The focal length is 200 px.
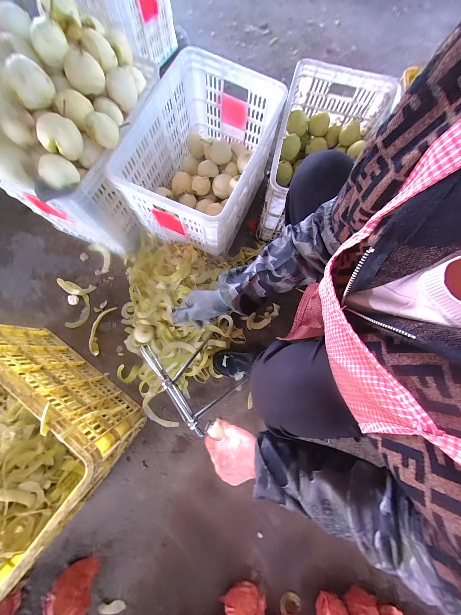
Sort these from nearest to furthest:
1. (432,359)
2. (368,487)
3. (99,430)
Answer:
1. (432,359)
2. (368,487)
3. (99,430)

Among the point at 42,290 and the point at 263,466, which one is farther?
the point at 42,290

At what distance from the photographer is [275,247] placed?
1.302ft

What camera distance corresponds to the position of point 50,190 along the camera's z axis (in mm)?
463

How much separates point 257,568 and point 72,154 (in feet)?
4.210

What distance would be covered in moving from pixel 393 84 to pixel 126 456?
151.9cm

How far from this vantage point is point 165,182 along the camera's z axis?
2.407ft

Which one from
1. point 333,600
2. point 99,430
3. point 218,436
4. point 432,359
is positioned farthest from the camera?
point 333,600

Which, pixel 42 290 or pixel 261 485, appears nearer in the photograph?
pixel 261 485

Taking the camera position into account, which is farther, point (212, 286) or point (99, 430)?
point (212, 286)

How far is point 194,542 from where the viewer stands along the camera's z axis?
0.626 meters

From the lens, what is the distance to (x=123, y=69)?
47.8 centimetres

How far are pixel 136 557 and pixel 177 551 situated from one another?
4.76 inches

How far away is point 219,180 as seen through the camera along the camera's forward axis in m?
0.695

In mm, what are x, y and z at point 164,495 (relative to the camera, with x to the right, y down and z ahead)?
(-220, 628, 654)

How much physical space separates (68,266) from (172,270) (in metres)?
0.430

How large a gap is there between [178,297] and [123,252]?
33.8cm

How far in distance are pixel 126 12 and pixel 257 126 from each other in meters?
0.608

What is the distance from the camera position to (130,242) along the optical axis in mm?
745

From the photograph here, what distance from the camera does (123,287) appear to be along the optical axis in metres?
0.750

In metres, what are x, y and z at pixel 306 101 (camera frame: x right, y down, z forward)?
(0.288, -0.783, 0.745)

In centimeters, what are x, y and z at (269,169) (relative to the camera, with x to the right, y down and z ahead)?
(17.0, -60.4, 85.7)

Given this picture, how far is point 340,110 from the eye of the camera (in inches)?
29.31
